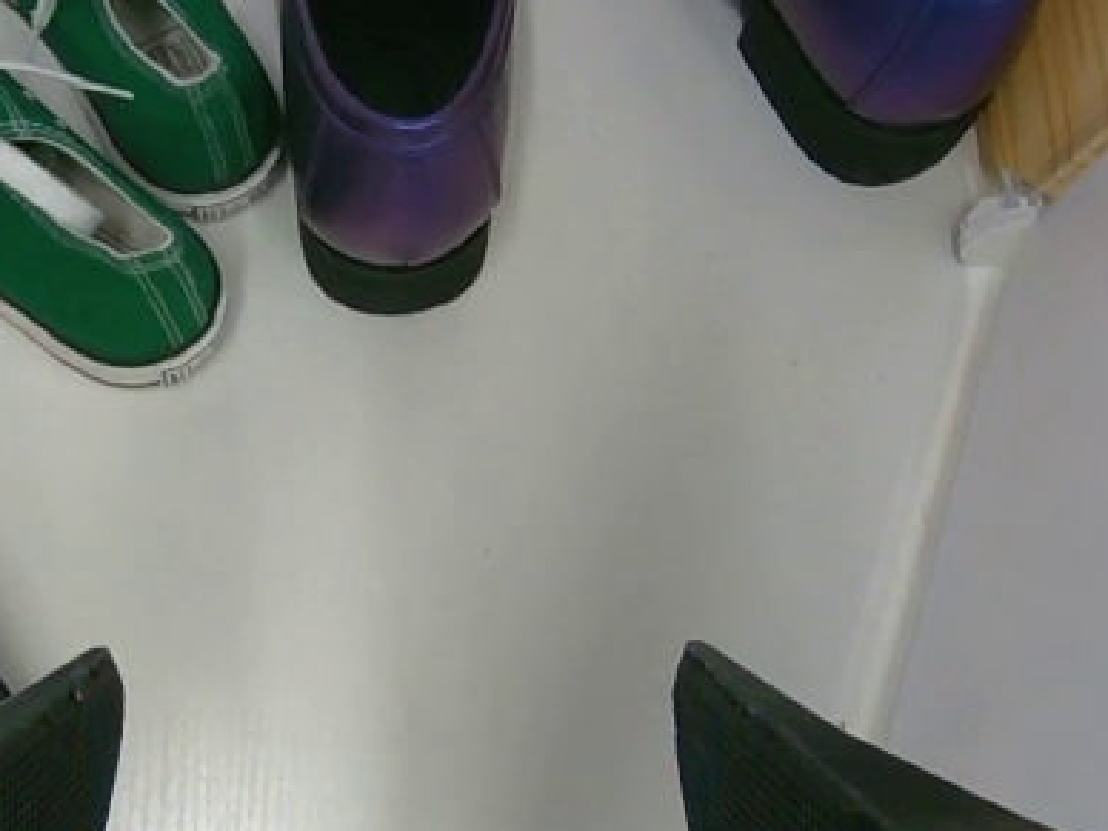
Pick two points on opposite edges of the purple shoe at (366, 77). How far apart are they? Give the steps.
Real size: about 7.3 cm
Endpoints: (284, 77), (506, 77)
Size in the image = 506 - 284 = 222 px
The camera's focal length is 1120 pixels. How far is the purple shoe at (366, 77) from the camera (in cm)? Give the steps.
Distance = focal length * real size / size in the image = 1120 * 7.3 / 222 = 36.8 cm
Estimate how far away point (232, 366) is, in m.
0.425
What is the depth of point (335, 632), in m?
0.405
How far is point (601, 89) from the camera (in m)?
0.455
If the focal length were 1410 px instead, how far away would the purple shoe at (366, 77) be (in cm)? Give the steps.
Distance = focal length * real size / size in the image = 1410 * 7.3 / 222 = 46.4 cm
